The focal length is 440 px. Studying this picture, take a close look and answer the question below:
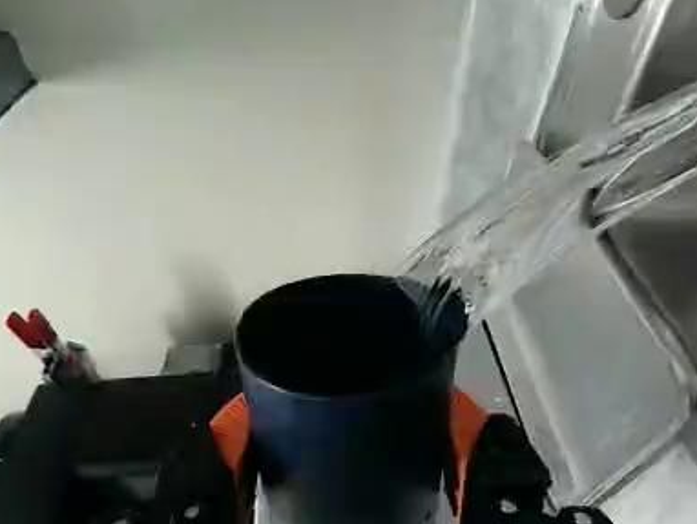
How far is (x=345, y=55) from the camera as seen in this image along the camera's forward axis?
1.555 ft

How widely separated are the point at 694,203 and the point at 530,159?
149 millimetres

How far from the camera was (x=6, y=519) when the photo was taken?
414 mm

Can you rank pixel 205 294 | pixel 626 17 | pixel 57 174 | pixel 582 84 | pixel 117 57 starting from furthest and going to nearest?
pixel 205 294 > pixel 57 174 > pixel 117 57 > pixel 582 84 > pixel 626 17

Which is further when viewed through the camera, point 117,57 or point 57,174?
point 57,174

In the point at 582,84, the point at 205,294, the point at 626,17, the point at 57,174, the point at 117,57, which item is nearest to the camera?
the point at 626,17

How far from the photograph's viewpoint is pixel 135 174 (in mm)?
539

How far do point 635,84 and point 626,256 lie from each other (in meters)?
0.129

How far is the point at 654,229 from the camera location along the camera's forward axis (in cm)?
37.1

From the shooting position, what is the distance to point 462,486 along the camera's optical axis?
0.130 meters

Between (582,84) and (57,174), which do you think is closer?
(582,84)

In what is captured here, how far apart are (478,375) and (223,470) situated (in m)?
0.443

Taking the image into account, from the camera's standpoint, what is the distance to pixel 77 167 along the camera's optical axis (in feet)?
1.732

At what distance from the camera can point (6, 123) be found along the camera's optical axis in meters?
0.492

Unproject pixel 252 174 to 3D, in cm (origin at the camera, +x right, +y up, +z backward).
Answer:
(-11.6, 10.3, -55.0)

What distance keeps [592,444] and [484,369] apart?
0.507 feet

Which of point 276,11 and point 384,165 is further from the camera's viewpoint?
point 384,165

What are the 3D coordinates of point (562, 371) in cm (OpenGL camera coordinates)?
(22.7, -11.7, -45.3)

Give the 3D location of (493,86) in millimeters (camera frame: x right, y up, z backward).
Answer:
(148, 176, -476)

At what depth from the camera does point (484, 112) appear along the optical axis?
0.492 m

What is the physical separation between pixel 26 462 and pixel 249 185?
409 mm

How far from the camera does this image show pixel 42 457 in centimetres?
46.8

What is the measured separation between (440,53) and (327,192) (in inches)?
7.75
